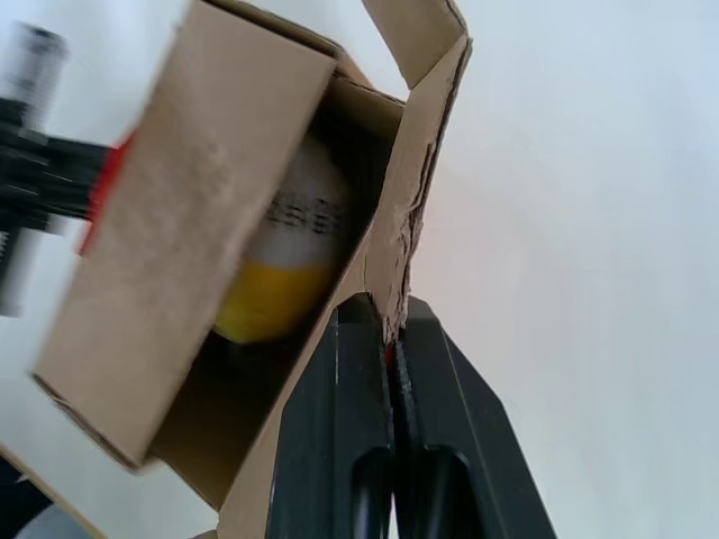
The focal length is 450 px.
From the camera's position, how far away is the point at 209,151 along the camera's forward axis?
0.396 feet

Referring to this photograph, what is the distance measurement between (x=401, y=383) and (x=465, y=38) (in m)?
0.056

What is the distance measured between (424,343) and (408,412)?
0.013m

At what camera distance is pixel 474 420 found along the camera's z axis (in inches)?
2.38

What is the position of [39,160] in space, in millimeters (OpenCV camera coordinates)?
(-124, -43, 173)

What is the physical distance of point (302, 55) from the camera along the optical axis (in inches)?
4.29

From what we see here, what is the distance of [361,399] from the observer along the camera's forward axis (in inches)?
2.37

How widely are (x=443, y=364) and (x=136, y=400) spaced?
3.85 inches

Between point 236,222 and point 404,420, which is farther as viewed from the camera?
point 236,222

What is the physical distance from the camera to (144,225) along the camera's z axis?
5.21 inches

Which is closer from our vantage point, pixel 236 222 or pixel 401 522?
pixel 401 522

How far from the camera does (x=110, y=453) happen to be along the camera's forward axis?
0.130m

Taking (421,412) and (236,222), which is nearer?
(421,412)

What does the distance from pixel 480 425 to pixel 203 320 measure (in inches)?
3.27

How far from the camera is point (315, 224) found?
0.150 meters

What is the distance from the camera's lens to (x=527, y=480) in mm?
57

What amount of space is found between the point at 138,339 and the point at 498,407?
104 millimetres

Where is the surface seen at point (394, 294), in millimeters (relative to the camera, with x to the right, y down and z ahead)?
(7, 4, 73)

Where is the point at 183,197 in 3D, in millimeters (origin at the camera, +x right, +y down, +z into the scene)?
(-48, -20, 125)

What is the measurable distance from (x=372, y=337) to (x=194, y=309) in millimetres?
69

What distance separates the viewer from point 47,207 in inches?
7.02
